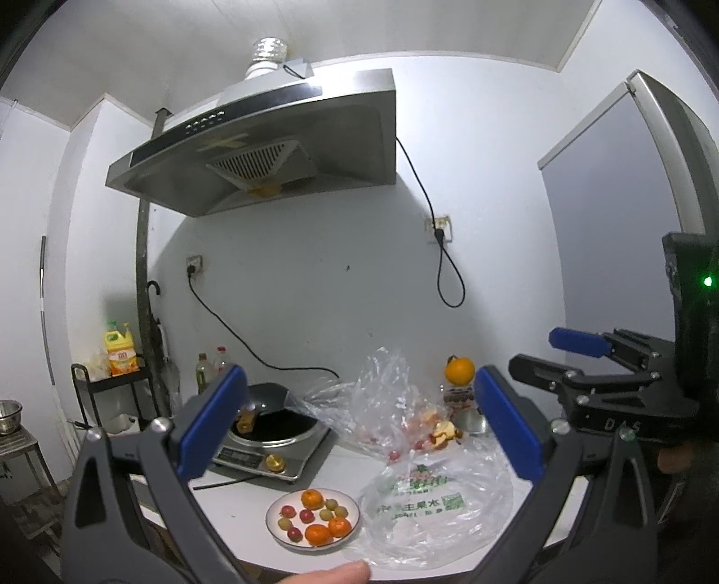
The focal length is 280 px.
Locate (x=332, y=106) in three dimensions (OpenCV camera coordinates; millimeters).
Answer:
(-54, -389, 488)

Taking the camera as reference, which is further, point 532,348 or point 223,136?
point 532,348

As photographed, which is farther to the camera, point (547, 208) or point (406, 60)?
point (406, 60)

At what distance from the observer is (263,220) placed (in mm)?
1021

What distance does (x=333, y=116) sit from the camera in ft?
1.800

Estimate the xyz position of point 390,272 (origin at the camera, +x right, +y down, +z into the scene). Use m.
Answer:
(0.113, -0.062, 0.954)

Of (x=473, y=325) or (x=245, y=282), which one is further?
(x=245, y=282)

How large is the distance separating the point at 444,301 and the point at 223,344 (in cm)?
87.6

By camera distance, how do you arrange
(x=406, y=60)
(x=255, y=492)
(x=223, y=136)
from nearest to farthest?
(x=255, y=492) < (x=223, y=136) < (x=406, y=60)

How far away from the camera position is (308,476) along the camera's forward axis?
557 mm

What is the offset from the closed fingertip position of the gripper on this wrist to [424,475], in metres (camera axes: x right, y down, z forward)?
(0.148, 0.374, 0.363)

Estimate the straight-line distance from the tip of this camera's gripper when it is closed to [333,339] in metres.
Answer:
0.855

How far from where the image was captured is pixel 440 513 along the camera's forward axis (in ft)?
1.244

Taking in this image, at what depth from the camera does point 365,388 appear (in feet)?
2.122

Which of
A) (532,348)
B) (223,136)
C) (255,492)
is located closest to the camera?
(255,492)

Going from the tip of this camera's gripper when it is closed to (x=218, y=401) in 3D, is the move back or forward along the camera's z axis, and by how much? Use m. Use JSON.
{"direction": "back", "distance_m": 0.042}

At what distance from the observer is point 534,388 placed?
2.806 feet

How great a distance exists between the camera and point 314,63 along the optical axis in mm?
1018

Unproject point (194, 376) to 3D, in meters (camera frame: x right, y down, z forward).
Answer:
(-0.733, 0.388, 1.037)

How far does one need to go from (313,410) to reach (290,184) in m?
0.797

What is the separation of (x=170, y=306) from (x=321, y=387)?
0.830 metres

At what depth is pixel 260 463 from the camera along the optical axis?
20.21 inches

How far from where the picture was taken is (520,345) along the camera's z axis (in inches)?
34.73

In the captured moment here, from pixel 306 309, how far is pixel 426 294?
1.415 ft

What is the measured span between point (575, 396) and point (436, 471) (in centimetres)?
52.1

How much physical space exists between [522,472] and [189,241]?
132.1 cm

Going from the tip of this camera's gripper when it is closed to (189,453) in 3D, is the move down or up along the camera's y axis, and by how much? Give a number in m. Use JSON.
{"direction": "down", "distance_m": 0.018}
